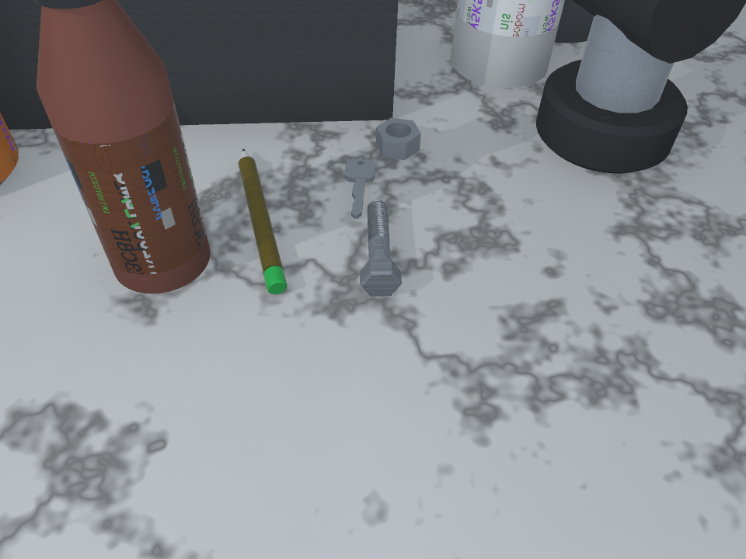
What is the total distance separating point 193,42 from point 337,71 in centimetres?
9.1

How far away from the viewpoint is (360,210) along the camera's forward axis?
0.374m

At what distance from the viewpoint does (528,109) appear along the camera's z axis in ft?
1.493

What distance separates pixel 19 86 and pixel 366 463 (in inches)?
12.97

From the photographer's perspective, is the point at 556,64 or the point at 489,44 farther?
the point at 556,64

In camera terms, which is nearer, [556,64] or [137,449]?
[137,449]

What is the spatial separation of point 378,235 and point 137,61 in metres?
0.146

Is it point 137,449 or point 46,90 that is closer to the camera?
point 46,90

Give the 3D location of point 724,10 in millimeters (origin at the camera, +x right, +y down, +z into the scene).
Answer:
(190, -146, 343)

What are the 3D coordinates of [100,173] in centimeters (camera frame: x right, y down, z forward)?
(-11.7, -4.6, 27.4)

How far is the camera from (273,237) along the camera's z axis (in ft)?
1.146

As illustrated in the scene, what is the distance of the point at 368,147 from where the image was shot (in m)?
0.421

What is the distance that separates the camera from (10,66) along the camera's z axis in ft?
1.295

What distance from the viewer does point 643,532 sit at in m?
0.253

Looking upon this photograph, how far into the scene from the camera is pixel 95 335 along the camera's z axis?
314 mm

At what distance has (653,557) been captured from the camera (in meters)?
0.247

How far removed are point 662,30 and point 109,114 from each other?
0.277m
